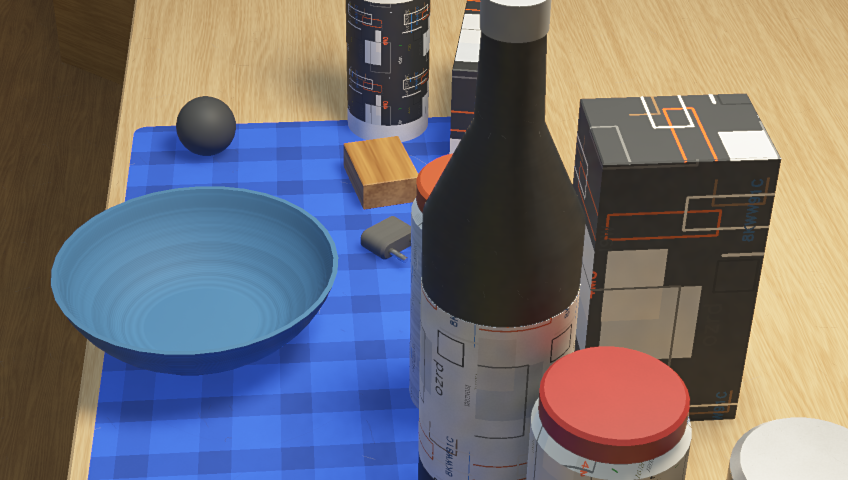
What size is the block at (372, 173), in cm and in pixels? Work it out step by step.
Actual size ≈ 4.5 cm
Endpoints: (349, 177), (414, 167)
Size in pixels = √((414 - 349)² + (177 - 167)²) = 66 px
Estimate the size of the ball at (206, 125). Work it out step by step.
Actual size ≈ 4.2 cm
Endpoints: (206, 96), (206, 155)
Size in pixels = 155 - 96 = 59 px
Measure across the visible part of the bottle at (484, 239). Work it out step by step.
Actual size ≈ 7.4 cm
Endpoints: (422, 238), (583, 241)
Size in pixels = √((583 - 422)² + (241 - 238)²) = 161 px
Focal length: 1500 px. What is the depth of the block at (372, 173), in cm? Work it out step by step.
Depth = focal length · actual size / size in pixels = 1500 · 4.5 / 66 = 102.3 cm
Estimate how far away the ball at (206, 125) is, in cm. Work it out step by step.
Depth = focal length · actual size / size in pixels = 1500 · 4.2 / 59 = 106.8 cm
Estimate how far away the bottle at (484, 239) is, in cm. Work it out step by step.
Depth = focal length · actual size / size in pixels = 1500 · 7.4 / 161 = 68.9 cm
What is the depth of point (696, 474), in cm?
82.7
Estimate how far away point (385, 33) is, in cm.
105.4
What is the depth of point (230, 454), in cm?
83.4
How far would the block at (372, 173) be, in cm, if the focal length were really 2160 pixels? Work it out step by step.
Depth = focal length · actual size / size in pixels = 2160 · 4.5 / 66 = 147.3 cm
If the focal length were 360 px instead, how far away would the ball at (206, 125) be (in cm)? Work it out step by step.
Depth = focal length · actual size / size in pixels = 360 · 4.2 / 59 = 25.6 cm
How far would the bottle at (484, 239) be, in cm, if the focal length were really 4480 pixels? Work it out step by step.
Depth = focal length · actual size / size in pixels = 4480 · 7.4 / 161 = 205.9 cm
